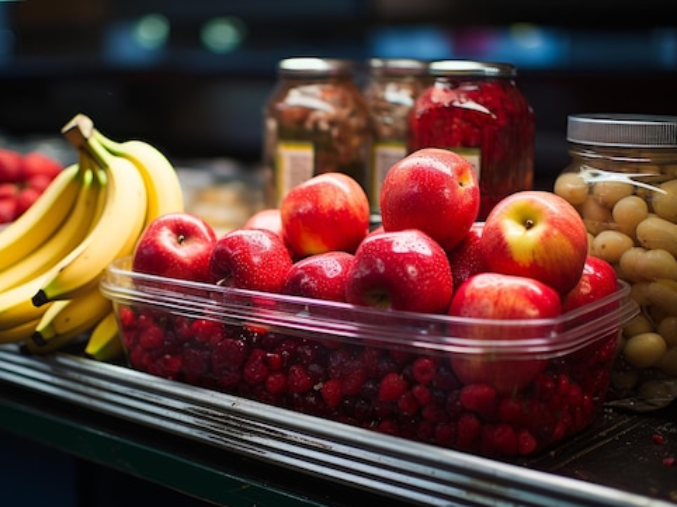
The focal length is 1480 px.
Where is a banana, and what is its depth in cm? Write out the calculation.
Location: (106, 228)
Endpoints: (68, 297), (132, 163)
Size in the image = sqrt((132 - 68)^2 + (297 - 163)^2) = 148 px
Physical size ≈ 11.3 cm
Depth = focal length * physical size / size in the image = 1480 * 11.3 / 148 = 113.0 cm
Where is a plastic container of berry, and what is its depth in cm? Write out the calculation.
Location: (379, 360)
Endpoints: (118, 322), (607, 389)
Size in the image = sqrt((607 - 118)^2 + (389 - 322)^2) = 494 px
Physical size ≈ 31.2 cm
Depth = focal length * physical size / size in the image = 1480 * 31.2 / 494 = 93.5 cm
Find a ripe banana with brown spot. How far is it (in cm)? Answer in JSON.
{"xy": [28, 261], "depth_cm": 120.2}
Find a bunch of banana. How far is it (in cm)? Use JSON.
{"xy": [63, 250], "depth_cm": 120.1}
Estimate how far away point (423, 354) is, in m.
0.912
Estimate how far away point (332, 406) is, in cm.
96.0
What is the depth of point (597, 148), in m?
1.011
